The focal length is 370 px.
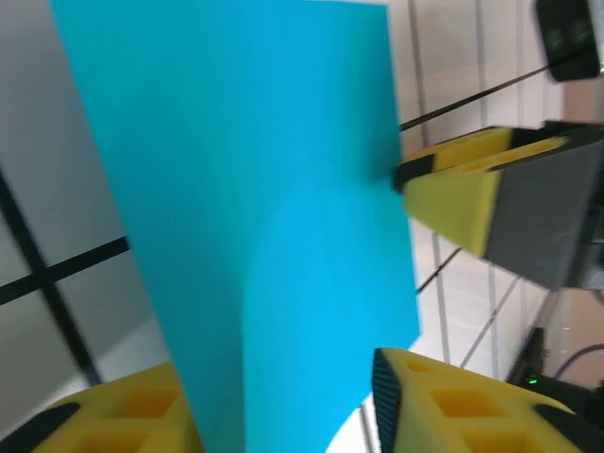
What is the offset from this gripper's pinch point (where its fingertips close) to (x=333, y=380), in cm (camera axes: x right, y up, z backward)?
(1.4, -3.7, -8.0)

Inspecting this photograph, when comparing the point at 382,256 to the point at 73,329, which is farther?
the point at 382,256

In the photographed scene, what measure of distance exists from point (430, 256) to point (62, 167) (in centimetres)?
20.9

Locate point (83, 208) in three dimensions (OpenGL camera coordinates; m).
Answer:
(-0.055, 0.005, -0.094)

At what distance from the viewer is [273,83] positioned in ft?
0.433

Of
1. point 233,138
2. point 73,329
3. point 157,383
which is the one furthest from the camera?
point 233,138

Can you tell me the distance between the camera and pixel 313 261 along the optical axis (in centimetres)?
15.6

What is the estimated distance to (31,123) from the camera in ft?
0.277

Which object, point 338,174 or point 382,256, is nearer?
point 338,174

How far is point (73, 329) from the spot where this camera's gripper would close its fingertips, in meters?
0.060

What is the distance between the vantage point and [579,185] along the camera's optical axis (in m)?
0.132

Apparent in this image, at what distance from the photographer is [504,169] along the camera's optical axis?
134mm

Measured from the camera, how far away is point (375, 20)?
173 millimetres

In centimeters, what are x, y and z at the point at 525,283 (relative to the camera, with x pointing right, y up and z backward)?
(26.0, -6.3, -42.7)

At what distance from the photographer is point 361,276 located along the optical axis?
18.4 cm

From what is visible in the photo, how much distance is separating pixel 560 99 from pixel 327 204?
0.476 m

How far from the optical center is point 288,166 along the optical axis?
14.1cm

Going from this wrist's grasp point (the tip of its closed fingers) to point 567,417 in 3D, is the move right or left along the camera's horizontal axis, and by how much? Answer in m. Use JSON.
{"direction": "right", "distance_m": 0.041}

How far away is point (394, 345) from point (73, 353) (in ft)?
0.550

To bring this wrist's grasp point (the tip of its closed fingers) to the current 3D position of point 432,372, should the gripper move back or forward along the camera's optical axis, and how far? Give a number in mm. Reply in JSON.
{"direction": "back", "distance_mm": 19}

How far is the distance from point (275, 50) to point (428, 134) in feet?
0.415

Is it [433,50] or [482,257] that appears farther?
[433,50]

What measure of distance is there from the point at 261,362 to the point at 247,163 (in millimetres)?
72

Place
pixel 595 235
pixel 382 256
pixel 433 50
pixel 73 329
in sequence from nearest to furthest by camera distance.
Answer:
pixel 73 329 → pixel 595 235 → pixel 382 256 → pixel 433 50

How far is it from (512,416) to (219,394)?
0.174ft

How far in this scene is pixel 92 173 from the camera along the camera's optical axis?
3.72 inches

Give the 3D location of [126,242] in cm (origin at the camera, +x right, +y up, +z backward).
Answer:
(-4.8, -0.4, -10.2)
